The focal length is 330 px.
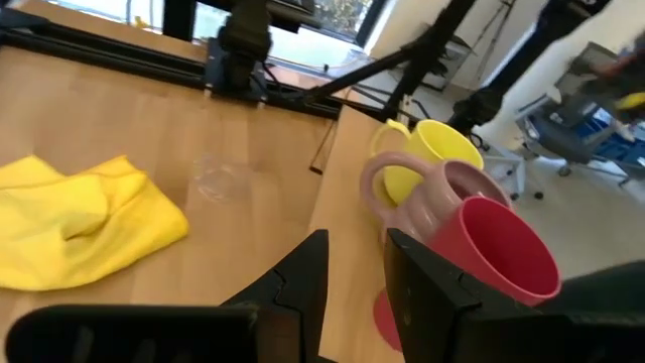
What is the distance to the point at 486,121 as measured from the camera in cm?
85.7

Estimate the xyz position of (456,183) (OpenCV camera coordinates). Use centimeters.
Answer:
(12.5, -0.1, 31.2)

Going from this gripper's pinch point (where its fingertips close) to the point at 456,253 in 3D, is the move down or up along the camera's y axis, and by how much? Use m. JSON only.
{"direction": "down", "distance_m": 0.024}

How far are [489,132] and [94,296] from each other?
334.1 centimetres

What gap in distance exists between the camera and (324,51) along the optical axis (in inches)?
122.47

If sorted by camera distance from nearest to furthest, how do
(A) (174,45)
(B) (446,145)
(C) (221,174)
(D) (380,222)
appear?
(D) (380,222), (B) (446,145), (C) (221,174), (A) (174,45)

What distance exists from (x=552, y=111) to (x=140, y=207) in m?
3.33

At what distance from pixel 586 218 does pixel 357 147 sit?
3.38 meters

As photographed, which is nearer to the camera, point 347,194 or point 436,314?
point 436,314

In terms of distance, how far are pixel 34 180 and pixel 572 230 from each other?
3.32m

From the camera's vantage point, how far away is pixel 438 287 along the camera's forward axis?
6.5 cm

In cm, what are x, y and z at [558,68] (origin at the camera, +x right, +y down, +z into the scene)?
(200.4, -100.0, 277.4)

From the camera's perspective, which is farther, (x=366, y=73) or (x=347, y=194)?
(x=366, y=73)

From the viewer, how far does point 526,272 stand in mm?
230

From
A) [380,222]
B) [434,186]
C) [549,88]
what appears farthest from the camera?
[549,88]

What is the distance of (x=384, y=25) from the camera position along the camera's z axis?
3.18m

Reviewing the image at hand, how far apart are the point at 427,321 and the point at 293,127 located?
2.102ft

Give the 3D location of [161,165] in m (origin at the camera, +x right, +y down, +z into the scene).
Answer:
(-0.245, -0.028, 0.486)

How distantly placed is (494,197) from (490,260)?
0.09 metres

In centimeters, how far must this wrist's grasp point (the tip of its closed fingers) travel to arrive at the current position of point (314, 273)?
4.0

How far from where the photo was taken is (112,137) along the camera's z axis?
48.3cm

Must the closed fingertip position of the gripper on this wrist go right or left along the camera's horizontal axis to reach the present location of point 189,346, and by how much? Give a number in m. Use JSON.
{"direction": "left", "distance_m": 0.025}

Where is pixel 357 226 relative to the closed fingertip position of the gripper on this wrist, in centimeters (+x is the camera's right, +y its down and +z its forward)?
(2.4, 2.6, 24.2)

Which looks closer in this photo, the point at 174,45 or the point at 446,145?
the point at 446,145

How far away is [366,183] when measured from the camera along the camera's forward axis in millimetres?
336

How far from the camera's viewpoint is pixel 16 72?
1.624ft

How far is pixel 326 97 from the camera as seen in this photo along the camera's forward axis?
77.5 centimetres
